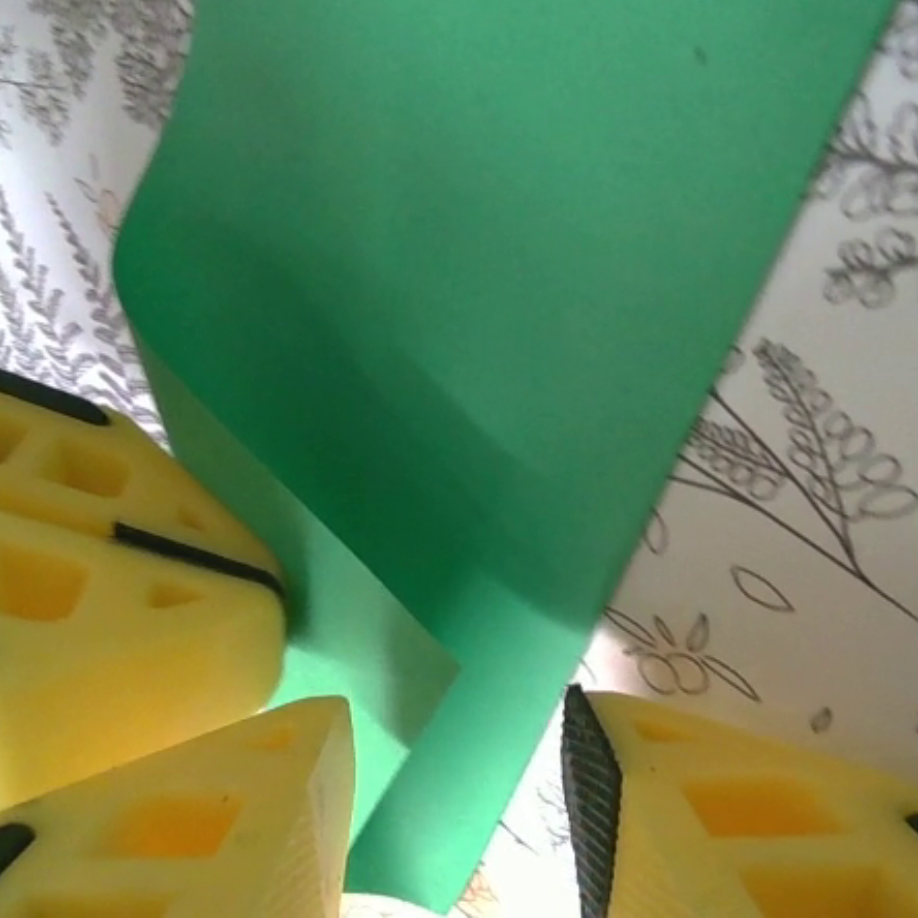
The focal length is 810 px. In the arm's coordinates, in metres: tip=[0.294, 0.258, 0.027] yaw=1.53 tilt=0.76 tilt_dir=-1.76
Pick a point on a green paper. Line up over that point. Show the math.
Green paper: at (470, 195)
Where the gripper would land: (549, 664)
Error right in the image ≈ -0.012 m
Error up in the image ≈ 0.059 m
Image right, in the arm's axes = (cos(yaw), sin(yaw)) = (cos(1.53), sin(1.53)) = (0.041, 0.999)
Image up, in the arm's axes = (-sin(yaw), cos(yaw)) = (-0.999, 0.041)
Move = error right · image right + error up · image up = -0.012 · (0.041, 0.999) + 0.059 · (-0.999, 0.041) = (-0.059, -0.010) m
Goal = tip + move = (0.294, 0.258) + (-0.059, -0.010) = (0.235, 0.248) m
Length of the move = √((-0.059)² + (-0.010)²) = 0.060 m
Lined up already (within 0.02 m)? 0.060 ≥ 0.02, so no
